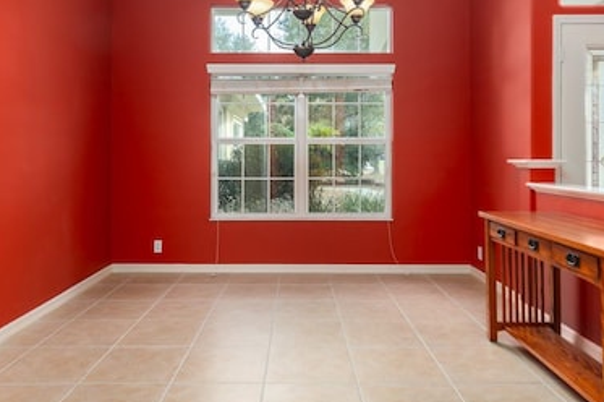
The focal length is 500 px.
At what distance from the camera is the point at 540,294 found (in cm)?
347

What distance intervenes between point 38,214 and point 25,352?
1013mm

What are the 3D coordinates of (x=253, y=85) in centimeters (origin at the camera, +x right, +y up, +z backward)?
(-48, 114, -486)

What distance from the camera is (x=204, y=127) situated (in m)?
4.89

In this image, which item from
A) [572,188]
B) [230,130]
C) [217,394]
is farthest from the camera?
[230,130]

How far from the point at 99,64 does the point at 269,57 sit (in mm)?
1591

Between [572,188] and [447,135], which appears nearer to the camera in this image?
[572,188]

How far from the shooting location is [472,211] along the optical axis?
493 centimetres

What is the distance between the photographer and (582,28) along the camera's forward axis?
11.7 feet

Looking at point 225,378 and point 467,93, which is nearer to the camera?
point 225,378

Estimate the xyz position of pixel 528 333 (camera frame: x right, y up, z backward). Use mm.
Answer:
(1322, -768, -2954)

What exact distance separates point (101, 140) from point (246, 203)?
1.51 metres

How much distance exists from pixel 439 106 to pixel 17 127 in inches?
144

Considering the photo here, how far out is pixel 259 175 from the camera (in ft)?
16.4

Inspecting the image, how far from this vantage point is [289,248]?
16.5 ft

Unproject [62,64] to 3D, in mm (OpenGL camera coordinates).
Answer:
(-1866, 1067, -3824)

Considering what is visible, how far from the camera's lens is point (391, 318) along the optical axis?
361 cm

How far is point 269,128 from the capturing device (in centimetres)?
497

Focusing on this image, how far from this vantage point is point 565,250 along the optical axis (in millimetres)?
2226

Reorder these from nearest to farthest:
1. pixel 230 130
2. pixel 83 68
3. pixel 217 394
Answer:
pixel 217 394 < pixel 83 68 < pixel 230 130

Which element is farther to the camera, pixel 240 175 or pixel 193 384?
pixel 240 175

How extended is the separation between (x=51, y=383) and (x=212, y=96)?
308 centimetres

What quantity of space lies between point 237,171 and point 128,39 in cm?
167
